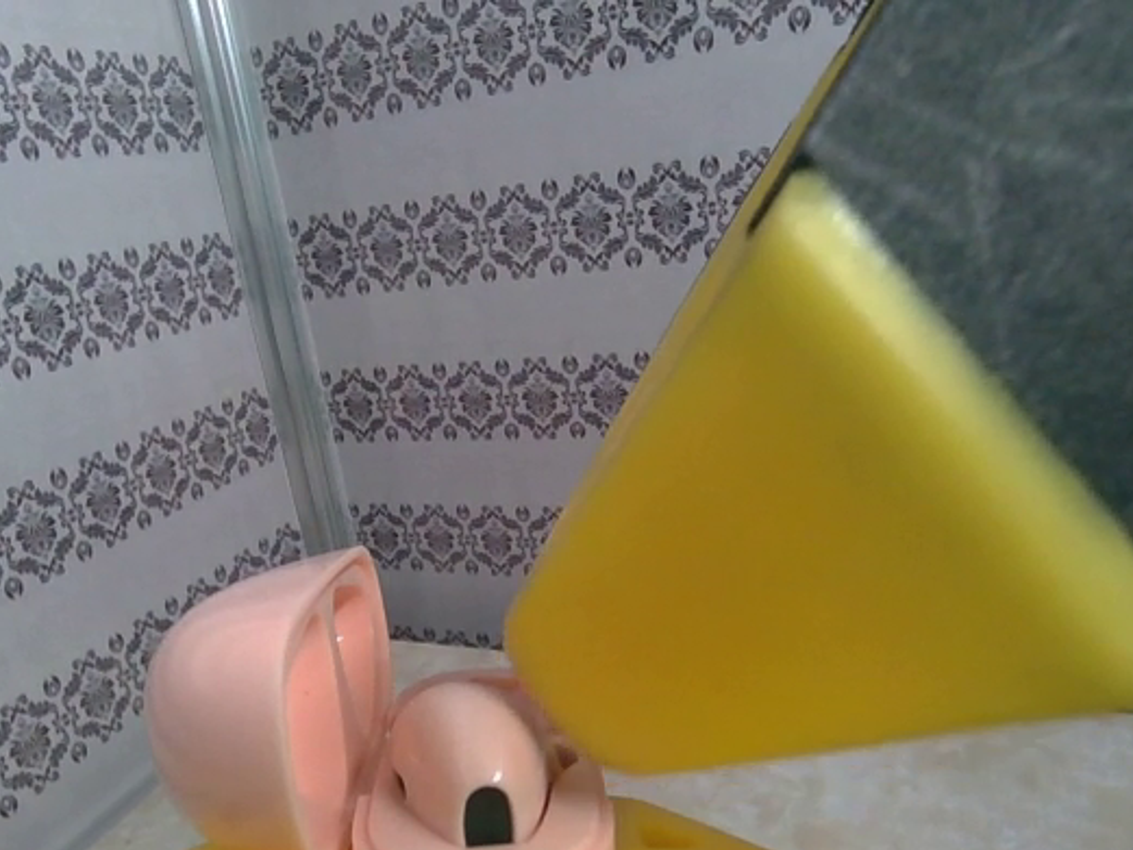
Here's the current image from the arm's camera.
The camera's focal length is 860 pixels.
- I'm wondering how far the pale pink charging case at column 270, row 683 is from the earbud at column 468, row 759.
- 1.6 centimetres
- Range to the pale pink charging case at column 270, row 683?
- 6.0 centimetres
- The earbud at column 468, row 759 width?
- 1.1 centimetres
